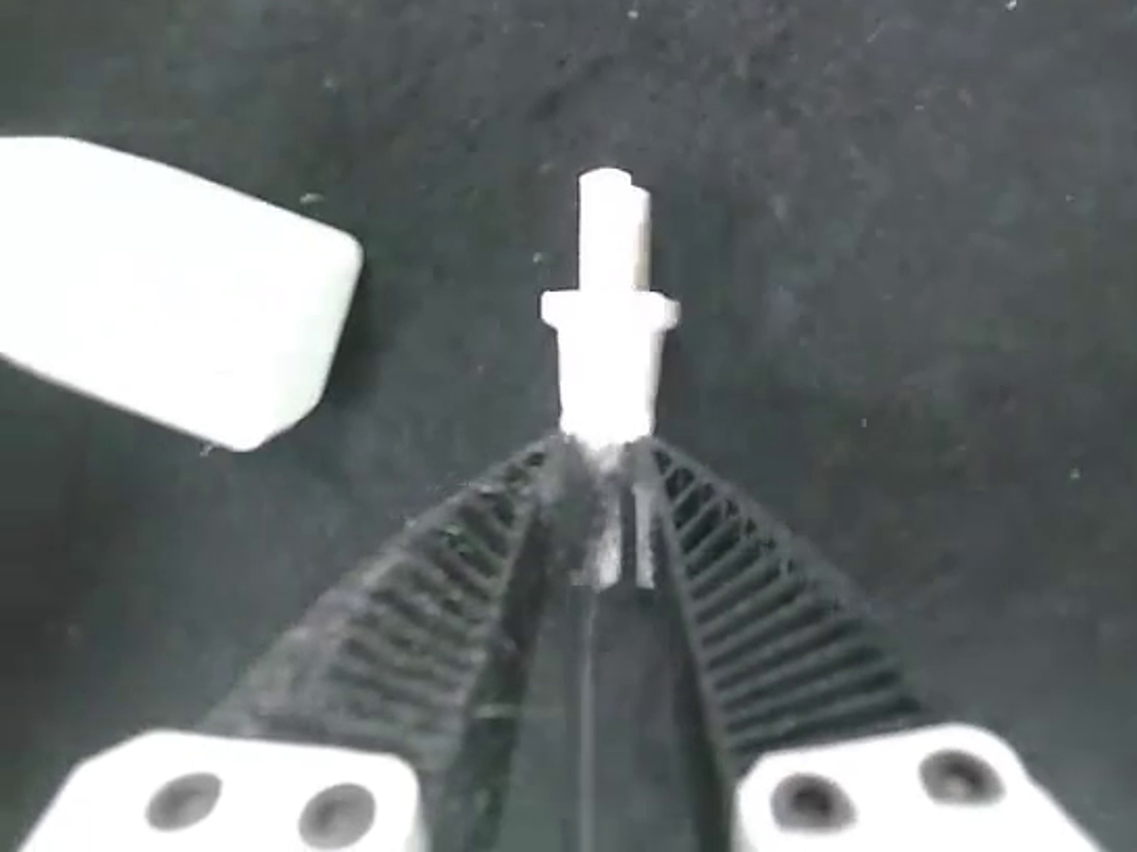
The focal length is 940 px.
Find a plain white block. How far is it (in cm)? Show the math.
Position in the image: (163, 294)
Edge pixels: (110, 403), (195, 177)
Size in pixels = √((195 − 110)² + (403 − 177)²) = 241 px
Actual size ≈ 3.3 cm
Depth = focal length × actual size ÷ size in pixels = 940 × 3.3 ÷ 241 = 12.9 cm
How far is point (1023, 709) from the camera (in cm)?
15.8
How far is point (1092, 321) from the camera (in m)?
0.145
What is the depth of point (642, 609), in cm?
15.5
